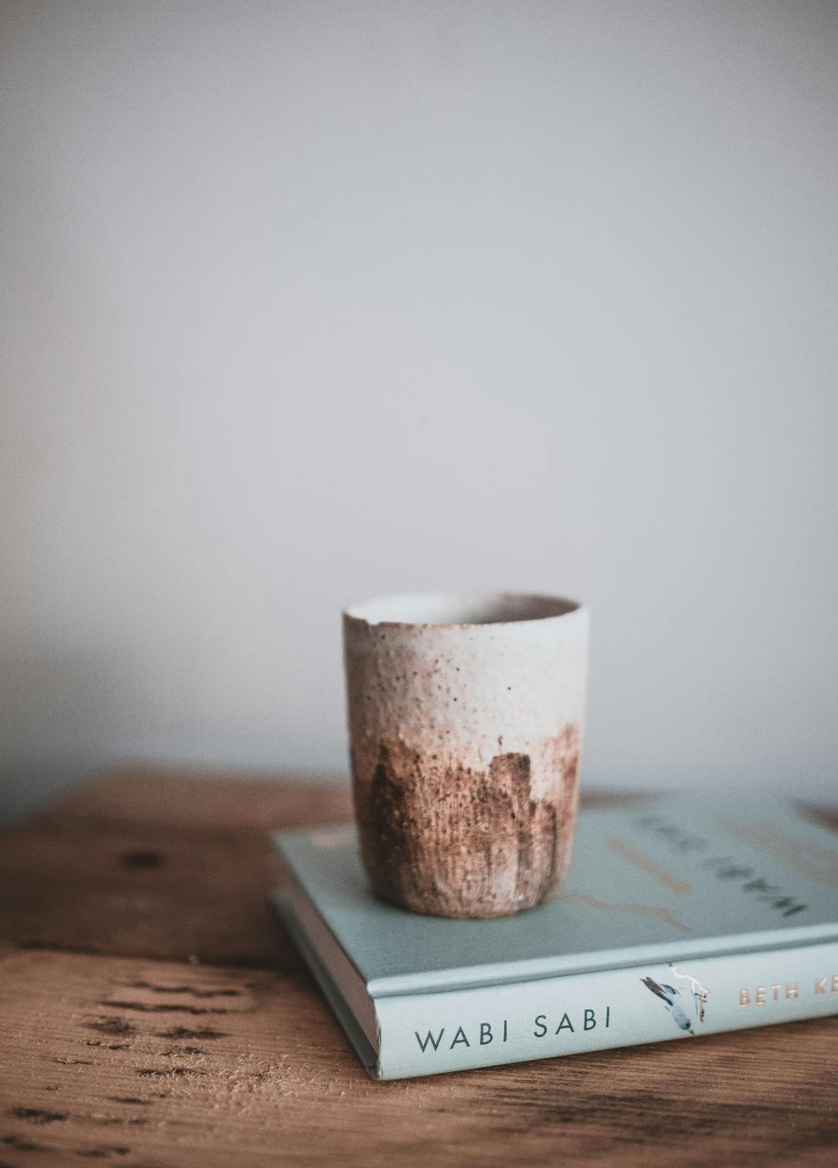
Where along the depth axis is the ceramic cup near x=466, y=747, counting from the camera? 40.5 cm
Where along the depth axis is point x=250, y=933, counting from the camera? 46.3 cm
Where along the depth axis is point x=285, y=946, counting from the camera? 45.3 cm
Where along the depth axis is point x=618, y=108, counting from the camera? 59.7 cm
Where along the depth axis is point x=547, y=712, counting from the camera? 41.2 cm
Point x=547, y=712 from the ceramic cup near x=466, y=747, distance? 2.9 cm
